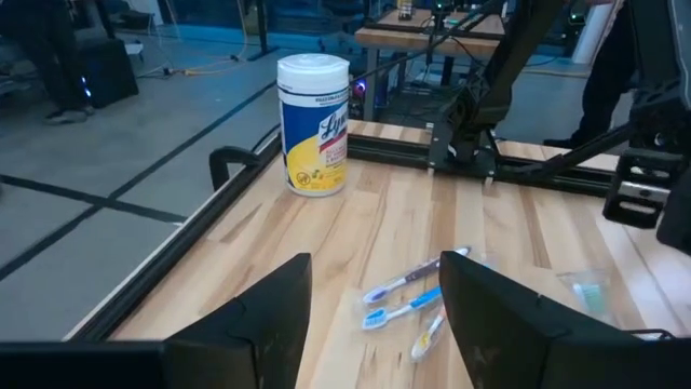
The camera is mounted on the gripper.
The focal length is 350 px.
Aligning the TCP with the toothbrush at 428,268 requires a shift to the right.
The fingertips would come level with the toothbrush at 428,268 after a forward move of 12.0 inches.
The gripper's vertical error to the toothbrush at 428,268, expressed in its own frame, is 7.5 inches down.
